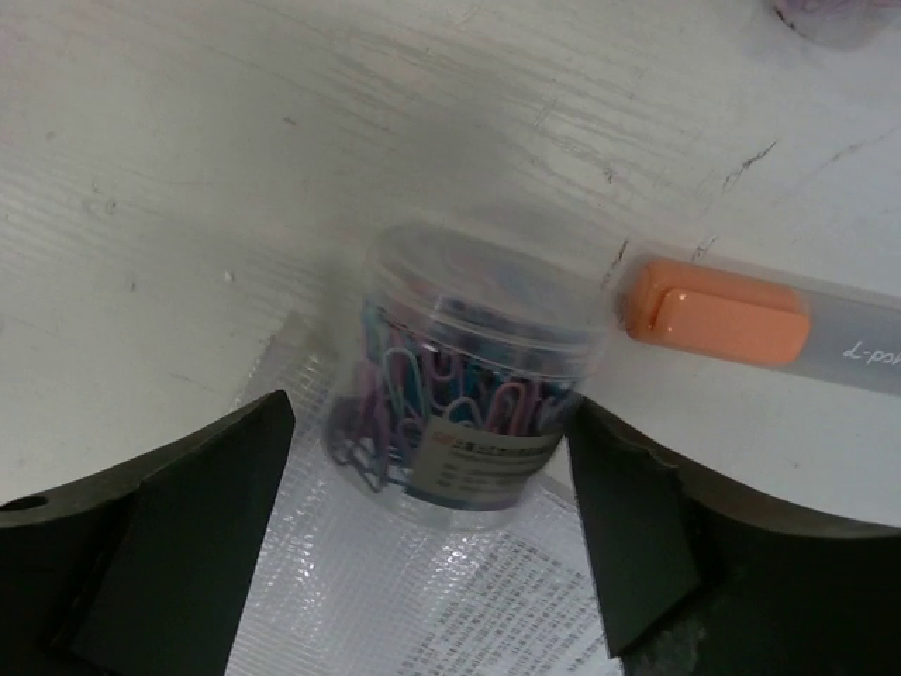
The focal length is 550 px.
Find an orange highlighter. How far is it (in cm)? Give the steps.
Position in the image: (683, 306)
Endpoints: (758, 365), (775, 284)
Apparent size = sqrt((775 - 758)^2 + (365 - 284)^2) = 83 px
Actual size ≈ 2.3 cm
Distance = focal length * actual size / apparent size = 550 * 2.3 / 83 = 15.2 cm
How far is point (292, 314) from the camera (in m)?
0.163
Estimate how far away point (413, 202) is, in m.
0.151
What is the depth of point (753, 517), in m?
0.070
